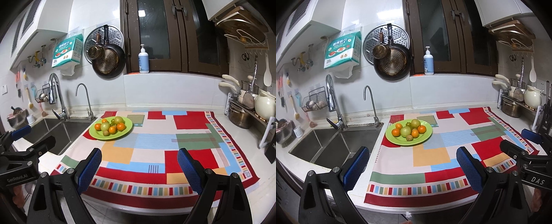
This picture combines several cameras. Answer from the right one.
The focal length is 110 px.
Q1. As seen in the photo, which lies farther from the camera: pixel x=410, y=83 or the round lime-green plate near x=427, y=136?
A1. pixel x=410, y=83

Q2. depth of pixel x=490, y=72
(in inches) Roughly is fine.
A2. 25 in

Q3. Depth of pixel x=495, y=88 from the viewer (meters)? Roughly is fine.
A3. 0.64 m

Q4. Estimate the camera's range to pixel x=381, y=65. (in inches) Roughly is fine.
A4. 21 in

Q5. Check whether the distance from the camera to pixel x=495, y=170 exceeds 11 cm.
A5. yes

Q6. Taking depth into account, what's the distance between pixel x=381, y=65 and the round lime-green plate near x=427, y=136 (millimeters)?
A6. 457 mm

